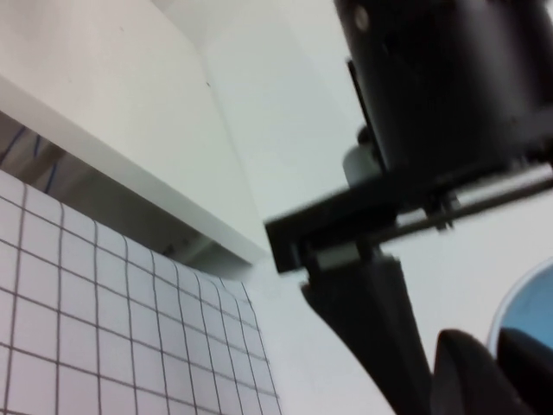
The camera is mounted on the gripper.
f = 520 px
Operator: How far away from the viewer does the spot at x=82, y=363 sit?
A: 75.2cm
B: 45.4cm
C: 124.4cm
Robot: B: 45.4cm
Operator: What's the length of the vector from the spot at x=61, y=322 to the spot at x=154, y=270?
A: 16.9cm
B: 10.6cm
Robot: A: 16.9cm
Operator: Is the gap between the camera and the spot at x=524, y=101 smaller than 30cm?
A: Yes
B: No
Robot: A: Yes
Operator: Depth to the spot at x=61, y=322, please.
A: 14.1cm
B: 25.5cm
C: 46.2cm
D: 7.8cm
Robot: C: 46.2cm
